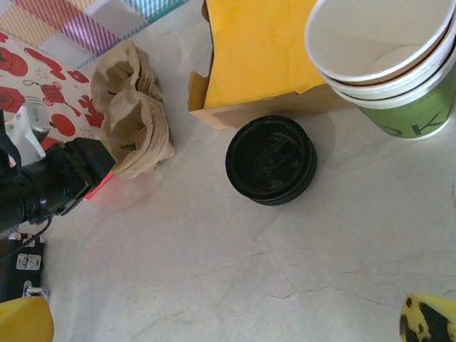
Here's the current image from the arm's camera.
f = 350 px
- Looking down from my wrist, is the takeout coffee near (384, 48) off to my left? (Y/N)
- N
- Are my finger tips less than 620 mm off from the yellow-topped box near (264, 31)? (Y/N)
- Y
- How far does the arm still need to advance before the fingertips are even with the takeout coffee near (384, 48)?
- The takeout coffee near (384, 48): 237 mm.
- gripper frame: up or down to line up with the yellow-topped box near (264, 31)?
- Go up.
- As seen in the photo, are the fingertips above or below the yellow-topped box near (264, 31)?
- In the photo, the fingertips are below the yellow-topped box near (264, 31).
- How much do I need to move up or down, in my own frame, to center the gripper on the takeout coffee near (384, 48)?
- Jog 46 mm up.
